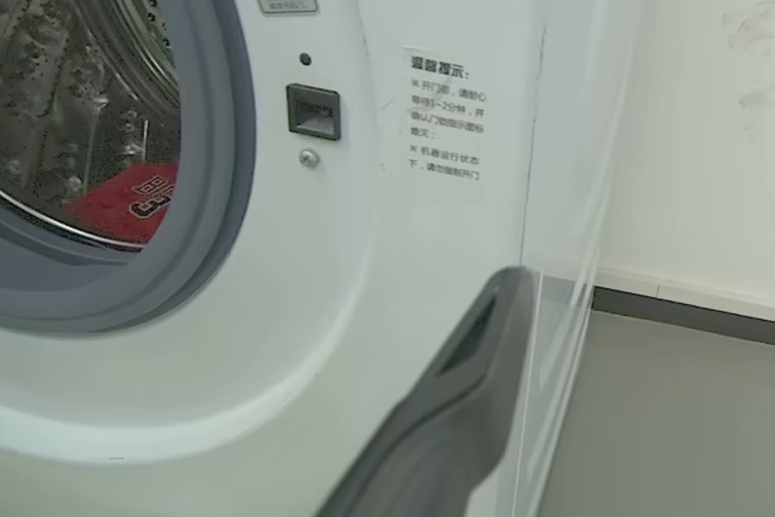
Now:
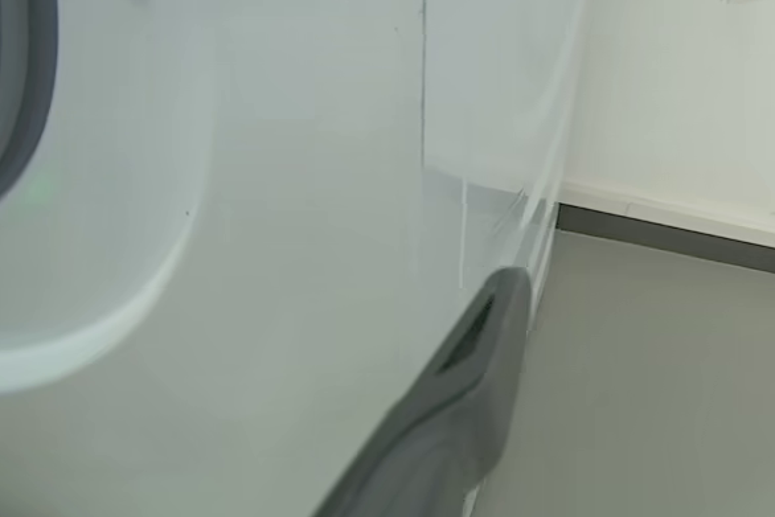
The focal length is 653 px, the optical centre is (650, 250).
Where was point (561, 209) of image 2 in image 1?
[596, 292]
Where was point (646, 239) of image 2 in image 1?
[673, 318]
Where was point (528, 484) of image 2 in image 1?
out of view
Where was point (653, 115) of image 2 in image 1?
[679, 206]
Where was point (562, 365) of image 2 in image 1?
[599, 438]
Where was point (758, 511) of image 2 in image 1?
out of view
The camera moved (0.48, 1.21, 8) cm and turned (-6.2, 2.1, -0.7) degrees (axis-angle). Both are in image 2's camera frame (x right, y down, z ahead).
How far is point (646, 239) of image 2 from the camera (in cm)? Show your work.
In image 1: (673, 318)
Lens distortion: small
Without the rotation = (673, 318) rotated by (6.2, -2.1, 0.7) degrees = (649, 247)
Shift in y = 247 - 239 = 8 px, too small to triangulate
Depth by eye ≈ 95.1 cm
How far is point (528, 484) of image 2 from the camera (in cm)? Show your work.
In image 1: out of view, so can't triangulate
Depth by eye ≈ 60.5 cm
